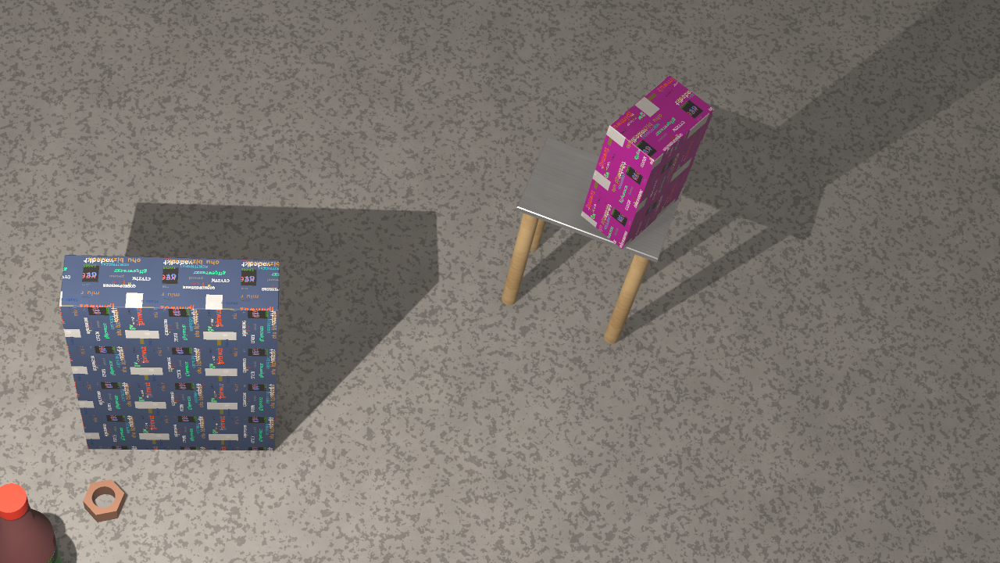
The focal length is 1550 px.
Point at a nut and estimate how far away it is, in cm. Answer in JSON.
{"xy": [98, 491], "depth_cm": 170.9}
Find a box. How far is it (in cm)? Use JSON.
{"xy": [173, 350], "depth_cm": 156.8}
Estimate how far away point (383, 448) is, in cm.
179.6
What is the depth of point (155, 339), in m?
1.548
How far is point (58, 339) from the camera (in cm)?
181.4
